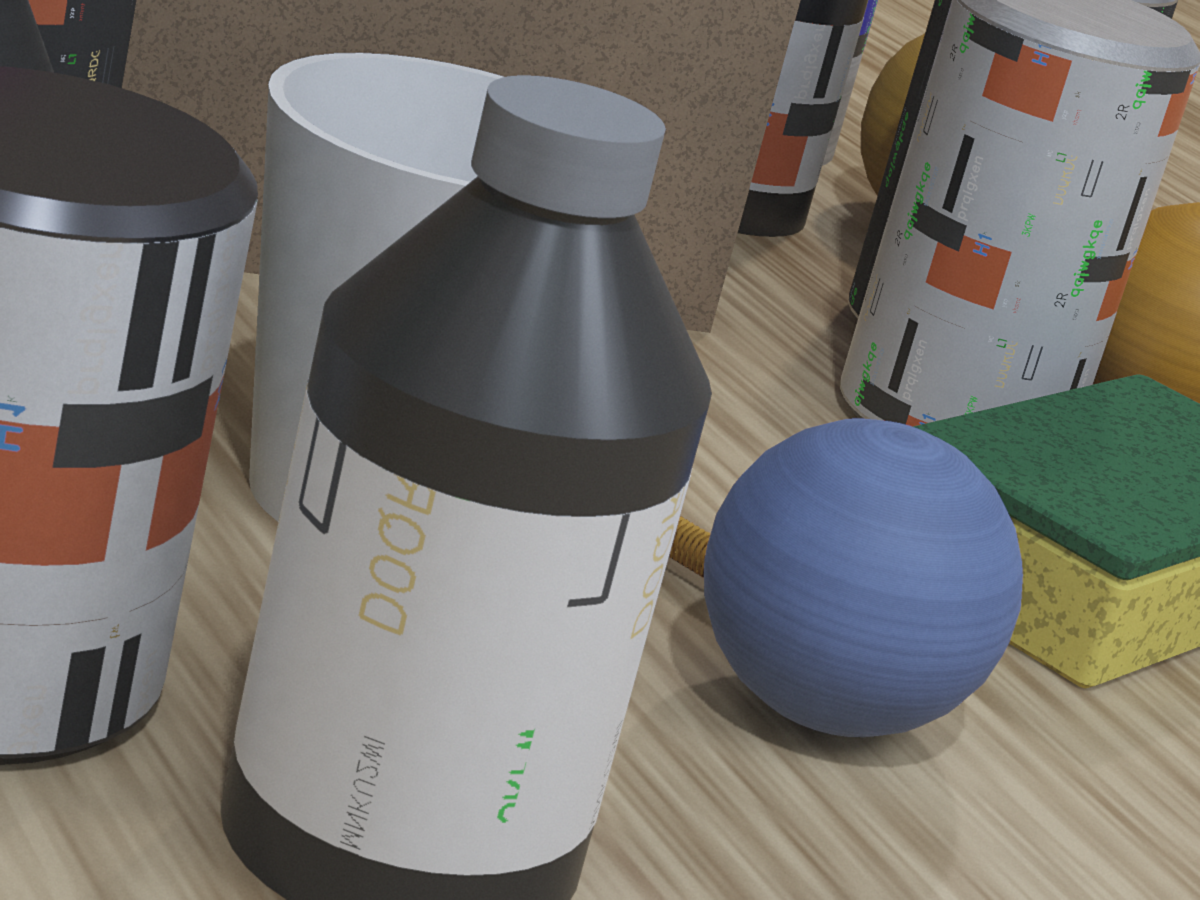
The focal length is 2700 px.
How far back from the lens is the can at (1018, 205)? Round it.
Around 69cm
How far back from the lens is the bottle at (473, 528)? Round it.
Around 44cm
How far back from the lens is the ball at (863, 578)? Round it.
Around 53cm
